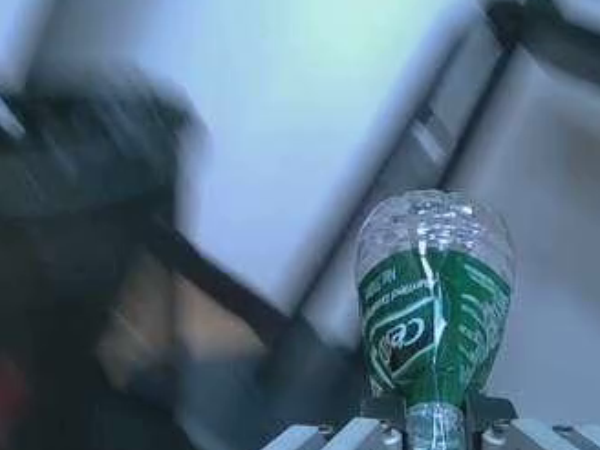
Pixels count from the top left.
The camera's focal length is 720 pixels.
How far is the surface at (324,97) from where the picture was taken, in mm? Tell me briefly.
1145 mm or so.
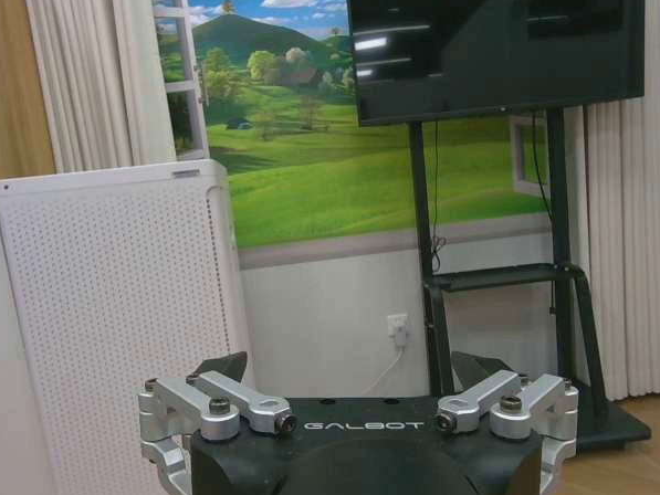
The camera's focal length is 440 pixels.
How far is the air purifier at (117,322) from where the picture was taken, in mm? Tell me briefly.
1153 mm or so.
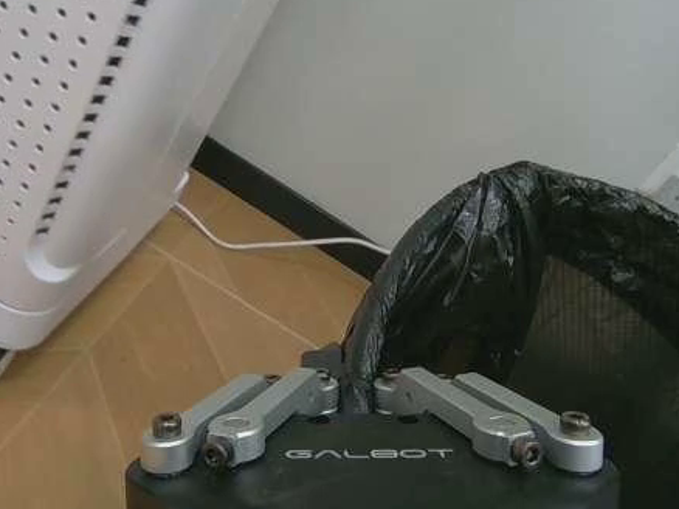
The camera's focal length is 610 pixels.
How far is the parquet at (22,432) from where the picture was taken, in mm? Tell me briefly.
491 mm or so.
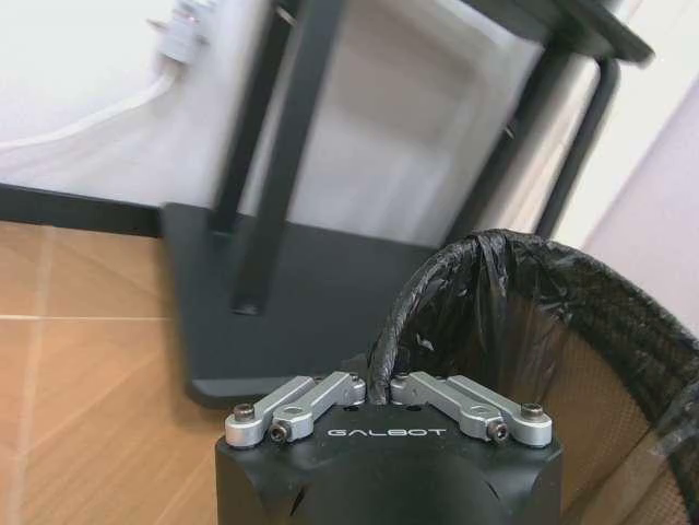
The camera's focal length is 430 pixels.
How far is the surface at (38,494) from where the picture was taken, in mm? Tell me briefly.
382 mm or so.
